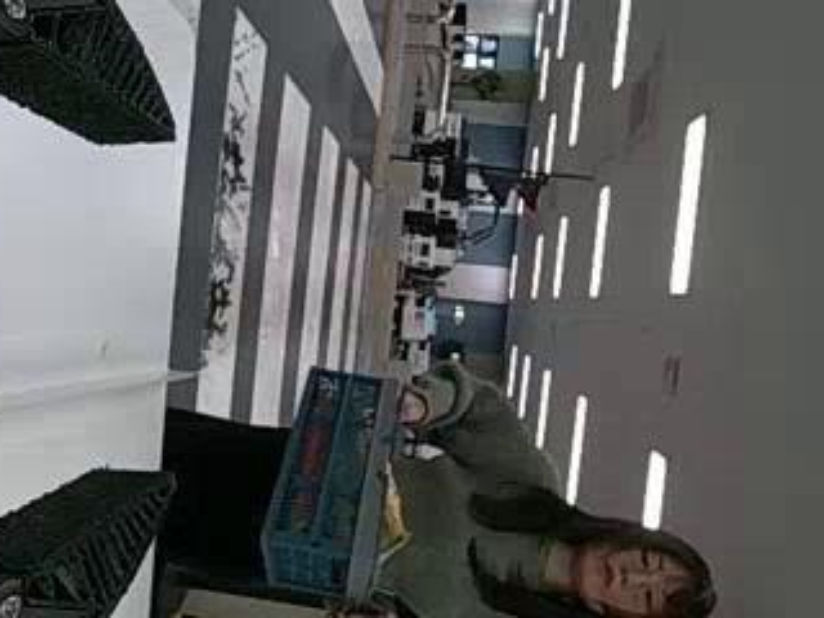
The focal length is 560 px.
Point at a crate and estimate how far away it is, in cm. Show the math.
Location: (320, 534)
Endpoints: (281, 475), (385, 493)
Size in pixels = √((385 − 281)² + (493 − 475)²) = 106 px
True size ≈ 15.4 cm
Depth = focal length × true size ÷ size in pixels = 560 × 15.4 ÷ 106 = 81.4 cm
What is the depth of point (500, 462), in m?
1.09
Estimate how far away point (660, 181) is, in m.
4.72
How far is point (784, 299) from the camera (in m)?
2.75
